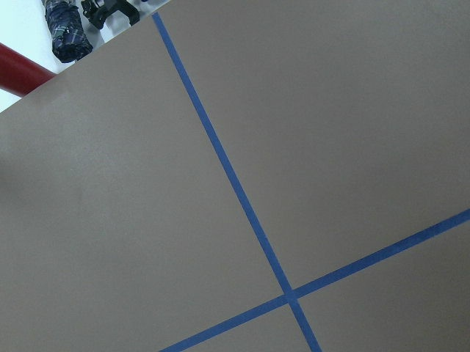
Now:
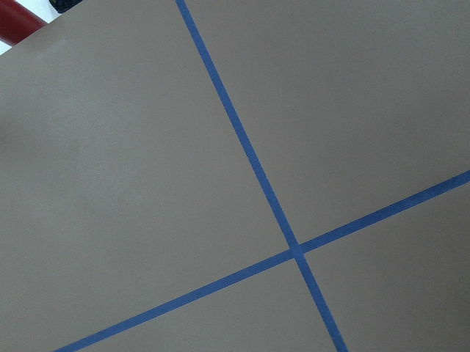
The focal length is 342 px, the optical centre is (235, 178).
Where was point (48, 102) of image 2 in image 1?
[52, 152]
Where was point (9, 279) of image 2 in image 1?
[16, 324]
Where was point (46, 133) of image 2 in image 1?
[51, 181]
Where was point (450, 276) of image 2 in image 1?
[439, 320]
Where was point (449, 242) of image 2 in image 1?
[436, 287]
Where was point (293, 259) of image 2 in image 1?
[287, 305]
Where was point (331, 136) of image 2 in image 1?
[320, 184]
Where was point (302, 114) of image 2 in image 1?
[291, 163]
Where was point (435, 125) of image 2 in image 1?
[418, 173]
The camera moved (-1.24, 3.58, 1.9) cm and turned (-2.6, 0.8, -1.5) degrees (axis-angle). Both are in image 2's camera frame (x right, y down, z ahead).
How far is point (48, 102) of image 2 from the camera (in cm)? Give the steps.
Match in image 1: (52, 152)
Lens distortion: small
With the camera's turn undone = (52, 152) rotated by (2.6, -0.8, 1.5) degrees = (46, 131)
Parallax in y = 131 - 102 = 29 px
Pixels from centre = 131 - 178 = -47 px
Depth = (focal length · move down - pixels from centre · move ahead) / parallax = (342 · 3.58 - (-47) · 1.9) / 29 = (1224.36 - (-89.3)) / 29 = 1313.66 / 29 = 45.3 cm
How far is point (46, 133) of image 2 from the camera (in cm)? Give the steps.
Match in image 1: (51, 181)
Lens distortion: small
With the camera's turn undone = (51, 181) rotated by (2.6, -0.8, 1.5) degrees = (45, 161)
Parallax in y = 161 - 133 = 28 px
Pixels from centre = 161 - 178 = -17 px
Depth = (focal length · move down - pixels from centre · move ahead) / parallax = (342 · 3.58 - (-17) · 1.9) / 28 = (1224.36 - (-32.3)) / 28 = 1256.66 / 28 = 44.9 cm
